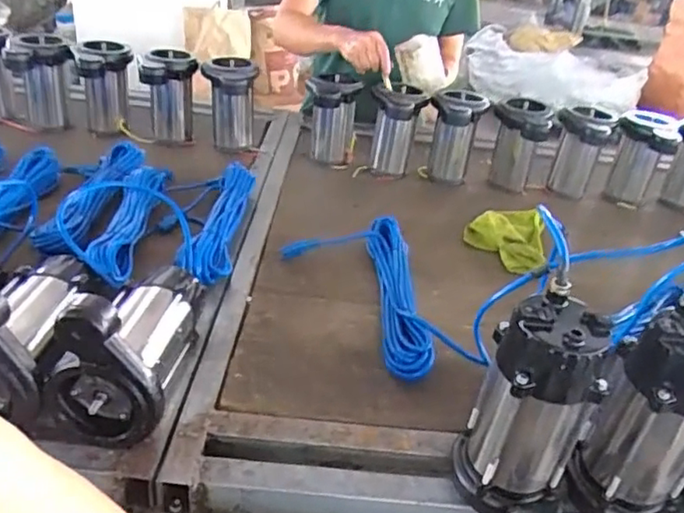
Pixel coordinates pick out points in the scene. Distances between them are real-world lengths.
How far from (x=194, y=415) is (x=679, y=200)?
47.95 inches

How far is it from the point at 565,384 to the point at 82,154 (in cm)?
123.5

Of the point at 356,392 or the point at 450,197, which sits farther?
the point at 450,197

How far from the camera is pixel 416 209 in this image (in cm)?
126.9

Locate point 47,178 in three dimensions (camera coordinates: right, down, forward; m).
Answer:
(-0.558, -0.147, 1.168)

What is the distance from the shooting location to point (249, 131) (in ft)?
4.851

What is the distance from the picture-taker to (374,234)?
104.8cm

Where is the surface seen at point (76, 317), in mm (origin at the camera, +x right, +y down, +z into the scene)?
(-260, 60, 605)

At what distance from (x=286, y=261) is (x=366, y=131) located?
0.704m

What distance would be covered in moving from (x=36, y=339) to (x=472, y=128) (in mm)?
992

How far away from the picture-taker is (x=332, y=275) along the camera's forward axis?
1.000 m

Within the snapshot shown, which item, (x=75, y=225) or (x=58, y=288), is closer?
(x=58, y=288)

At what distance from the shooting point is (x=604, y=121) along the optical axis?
4.319ft

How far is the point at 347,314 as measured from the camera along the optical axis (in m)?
0.924

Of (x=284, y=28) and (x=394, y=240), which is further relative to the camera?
(x=284, y=28)

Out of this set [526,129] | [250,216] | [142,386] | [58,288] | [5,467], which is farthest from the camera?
[526,129]

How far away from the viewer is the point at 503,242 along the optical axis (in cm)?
111.4

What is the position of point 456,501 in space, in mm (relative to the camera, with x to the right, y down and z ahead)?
(122, 262, 659)

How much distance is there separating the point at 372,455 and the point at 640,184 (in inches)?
40.42

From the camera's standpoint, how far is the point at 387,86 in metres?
1.305

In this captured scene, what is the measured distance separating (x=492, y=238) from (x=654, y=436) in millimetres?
551

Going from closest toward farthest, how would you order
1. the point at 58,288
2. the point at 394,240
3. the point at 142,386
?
1. the point at 142,386
2. the point at 58,288
3. the point at 394,240

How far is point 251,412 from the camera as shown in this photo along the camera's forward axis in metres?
0.736
